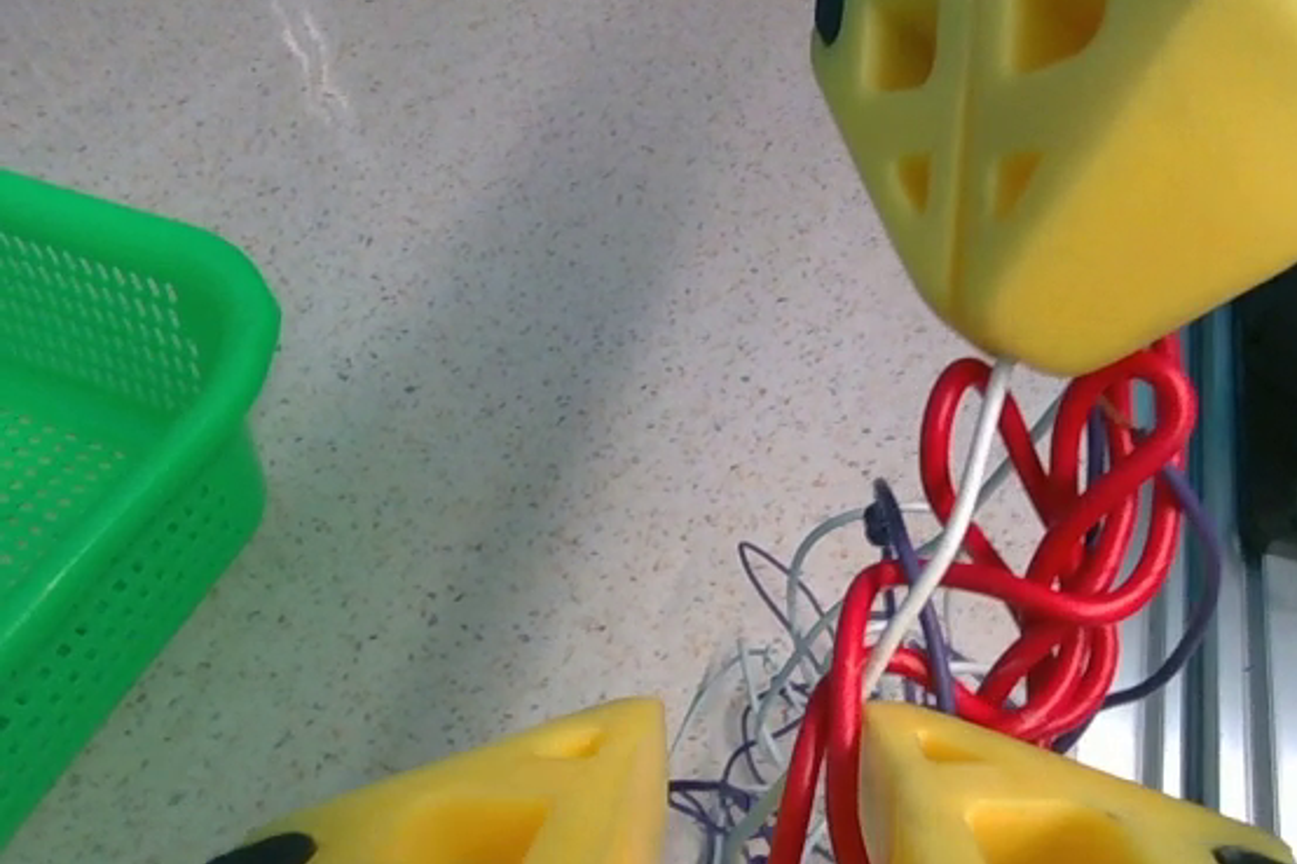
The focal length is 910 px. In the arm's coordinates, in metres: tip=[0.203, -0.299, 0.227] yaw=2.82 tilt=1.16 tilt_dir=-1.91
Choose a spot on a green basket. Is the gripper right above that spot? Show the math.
Green basket: pixel (136, 321)
Going straight down, the gripper lands at: (761, 748)
Offset right in the image ≈ -0.224 m
Offset up in the image ≈ 0.198 m
Image right, in the arm's axes = (cos(yaw), sin(yaw)) = (cos(2.82), sin(2.82)) = (-0.949, 0.316)
Image up, in the arm's axes = (-sin(yaw), cos(yaw)) = (-0.316, -0.949)
Move = offset right × image right + offset up × image up = -0.224 × (-0.949, 0.316) + 0.198 × (-0.316, -0.949) = (0.150, -0.259) m
New position = tip + move = (0.203, -0.299) + (0.150, -0.259) = (0.353, -0.558) m
Distance to move = √(0.150² + (-0.259)²) = 0.299 m
Lined up (within 0.02 m)? 0.299 ≥ 0.02, so no
